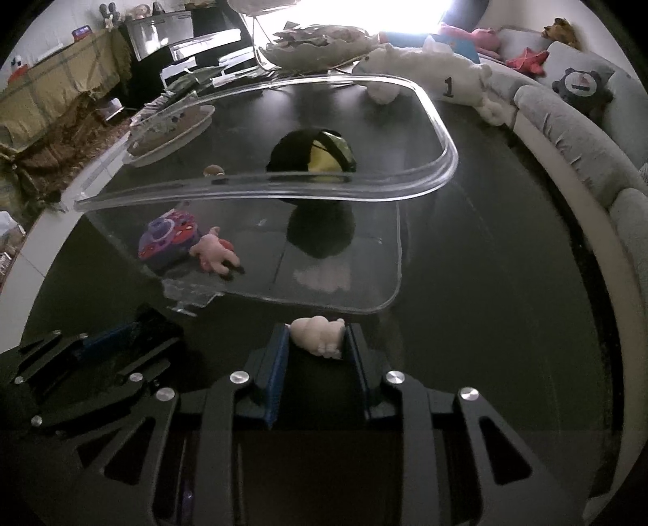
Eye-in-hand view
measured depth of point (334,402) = 0.118 m.
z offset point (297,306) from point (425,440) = 0.106 m.
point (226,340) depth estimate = 0.146 m.
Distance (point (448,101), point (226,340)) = 0.496 m.
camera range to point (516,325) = 0.122 m.
